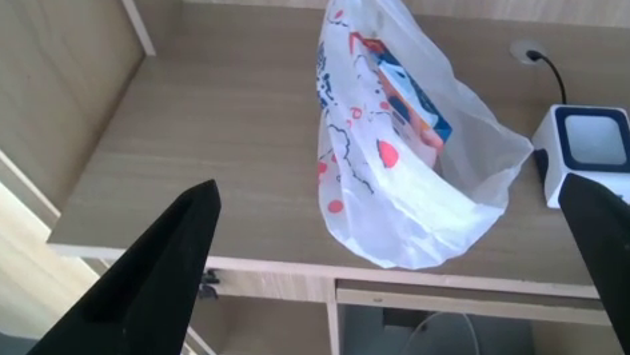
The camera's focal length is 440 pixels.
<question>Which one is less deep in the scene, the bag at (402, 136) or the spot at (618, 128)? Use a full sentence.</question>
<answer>Between the bag at (402, 136) and the spot at (618, 128), the one closer to the camera is the bag at (402, 136).</answer>
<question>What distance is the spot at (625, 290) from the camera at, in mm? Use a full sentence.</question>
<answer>In this image, the depth of the spot at (625, 290) is roughly 93 mm.</answer>
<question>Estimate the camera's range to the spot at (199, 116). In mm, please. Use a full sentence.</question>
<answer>Seen from the camera, the spot at (199, 116) lies at a depth of 617 mm.</answer>
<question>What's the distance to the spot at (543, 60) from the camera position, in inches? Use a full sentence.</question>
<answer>The spot at (543, 60) is at a depth of 26.3 in.</answer>
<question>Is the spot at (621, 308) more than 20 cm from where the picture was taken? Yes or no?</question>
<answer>No.</answer>
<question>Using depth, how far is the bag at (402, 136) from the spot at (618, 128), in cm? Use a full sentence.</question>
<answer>The vector from the bag at (402, 136) to the spot at (618, 128) has a length of 28.6 cm.</answer>
